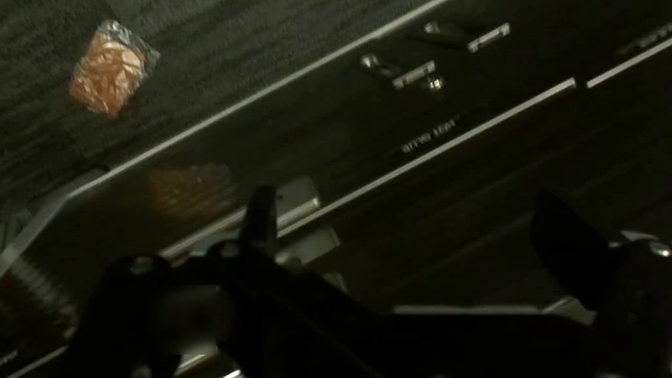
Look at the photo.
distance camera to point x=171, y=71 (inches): 40.1
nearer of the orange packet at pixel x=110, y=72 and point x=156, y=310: point x=156, y=310
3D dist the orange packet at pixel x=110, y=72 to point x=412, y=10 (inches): 26.2
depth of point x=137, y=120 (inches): 41.1
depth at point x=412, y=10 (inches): 41.5
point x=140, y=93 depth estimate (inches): 40.3
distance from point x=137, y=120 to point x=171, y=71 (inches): 5.3
